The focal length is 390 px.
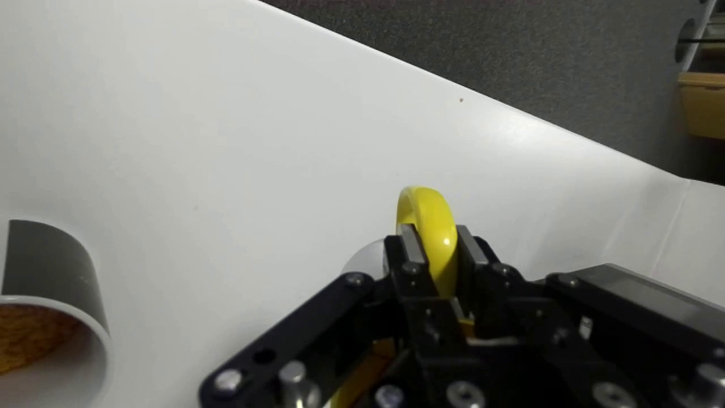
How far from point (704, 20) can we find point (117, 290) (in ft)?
14.588

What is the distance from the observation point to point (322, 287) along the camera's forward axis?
400 millimetres

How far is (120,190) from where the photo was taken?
0.858 feet

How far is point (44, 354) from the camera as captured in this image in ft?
0.763

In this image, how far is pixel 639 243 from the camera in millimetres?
1040

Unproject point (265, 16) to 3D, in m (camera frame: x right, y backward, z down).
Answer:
(-0.066, -0.283, -0.136)

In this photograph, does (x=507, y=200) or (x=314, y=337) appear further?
(x=507, y=200)

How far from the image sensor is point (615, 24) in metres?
2.370

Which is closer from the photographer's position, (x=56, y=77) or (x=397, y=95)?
(x=56, y=77)

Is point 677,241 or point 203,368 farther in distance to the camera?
point 677,241

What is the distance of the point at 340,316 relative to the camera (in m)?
0.102

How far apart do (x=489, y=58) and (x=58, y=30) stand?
184.9 centimetres

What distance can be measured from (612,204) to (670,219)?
49.7cm

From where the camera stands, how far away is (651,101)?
306.5cm

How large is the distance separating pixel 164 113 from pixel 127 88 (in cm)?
2.6

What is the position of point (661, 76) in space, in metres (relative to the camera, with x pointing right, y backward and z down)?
(2.383, -3.030, -0.994)

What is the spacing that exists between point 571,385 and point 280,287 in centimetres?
31.9

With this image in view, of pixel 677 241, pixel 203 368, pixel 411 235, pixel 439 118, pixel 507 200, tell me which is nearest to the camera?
pixel 411 235

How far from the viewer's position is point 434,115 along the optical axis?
0.422 meters

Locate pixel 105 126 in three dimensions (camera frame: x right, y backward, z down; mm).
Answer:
(-159, -245, -49)

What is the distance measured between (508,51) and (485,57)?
16.9cm

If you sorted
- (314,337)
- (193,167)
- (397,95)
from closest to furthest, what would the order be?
1. (314,337)
2. (193,167)
3. (397,95)

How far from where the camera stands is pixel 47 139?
0.230 meters
